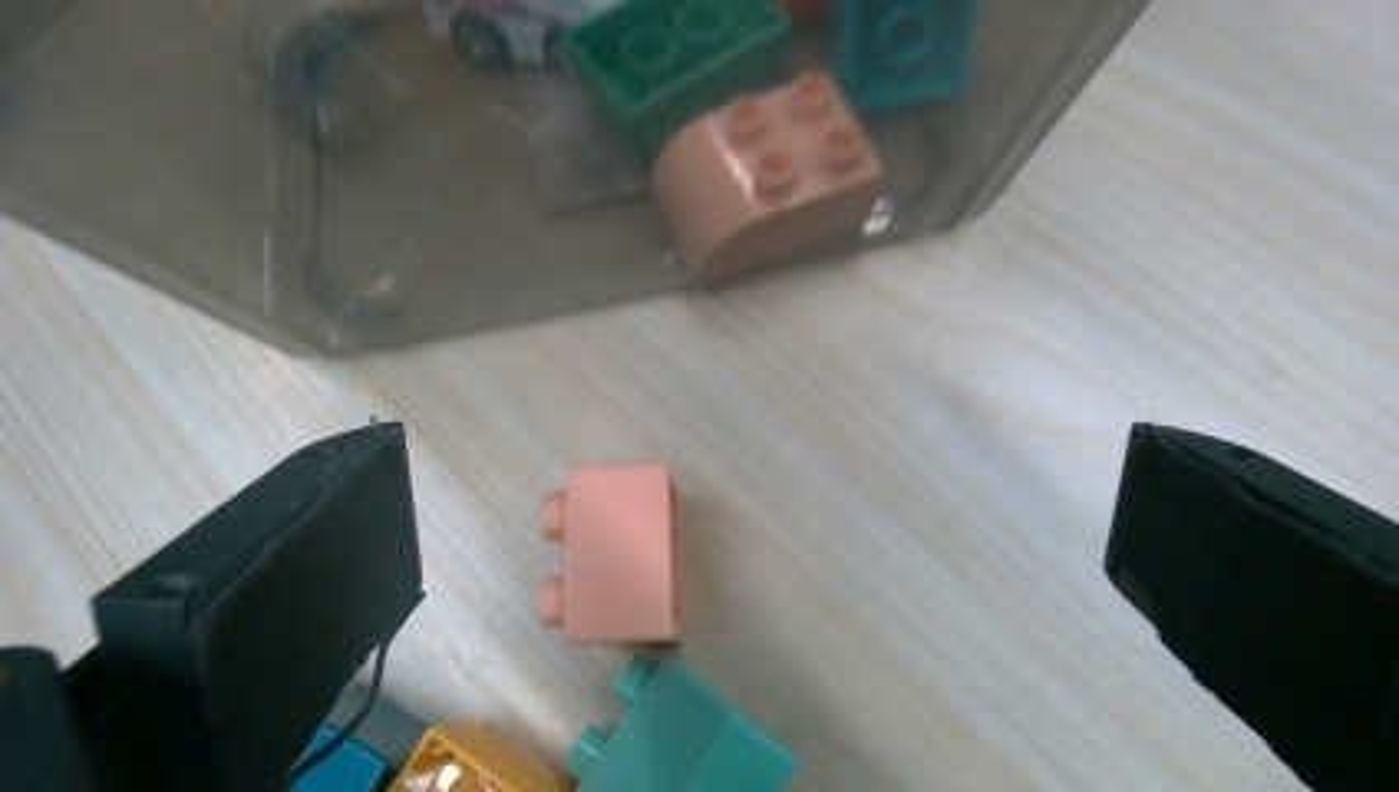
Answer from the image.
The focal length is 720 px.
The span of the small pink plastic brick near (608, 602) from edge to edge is twenty millimetres.
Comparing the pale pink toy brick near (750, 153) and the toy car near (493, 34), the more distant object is the pale pink toy brick.
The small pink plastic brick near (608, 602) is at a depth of one hundred twenty-six millimetres.
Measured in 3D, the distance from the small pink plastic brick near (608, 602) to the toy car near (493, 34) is ninety-one millimetres.
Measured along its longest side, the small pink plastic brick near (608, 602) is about thirty millimetres.
